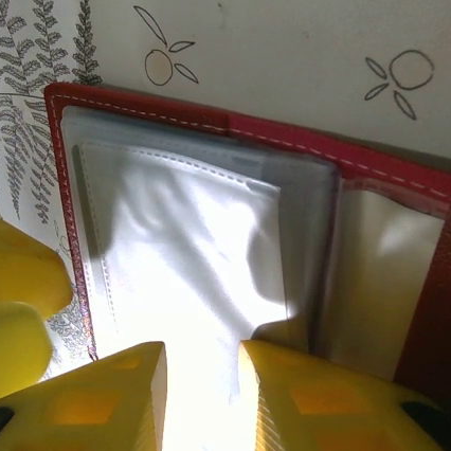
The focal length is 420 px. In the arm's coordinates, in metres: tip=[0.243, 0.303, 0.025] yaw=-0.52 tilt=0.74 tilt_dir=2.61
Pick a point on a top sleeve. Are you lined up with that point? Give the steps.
Top sleeve: pixel (177, 256)
Spot straight below the gripper: (223, 345)
Offset right in the picture ~ -0.013 m
Offset up in the picture ~ 0.020 m
Picture right, in the arm's axes = (cos(yaw), sin(yaw)) = (cos(-0.52), sin(-0.52)) = (0.868, -0.497)
Picture up, in the arm's axes = (-sin(yaw), cos(yaw)) = (0.497, 0.868)
Move = offset right * picture right + offset up * picture up = -0.013 * (0.868, -0.497) + 0.020 * (0.497, 0.868) = (-0.001, 0.024) m
Goal = tip + move = (0.243, 0.303) + (-0.001, 0.024) = (0.242, 0.327) m
Distance to move = sqrt((-0.001)**2 + 0.024**2) = 0.024 m
Lined up (within 0.02 m)? 0.024 >= 0.02, so no
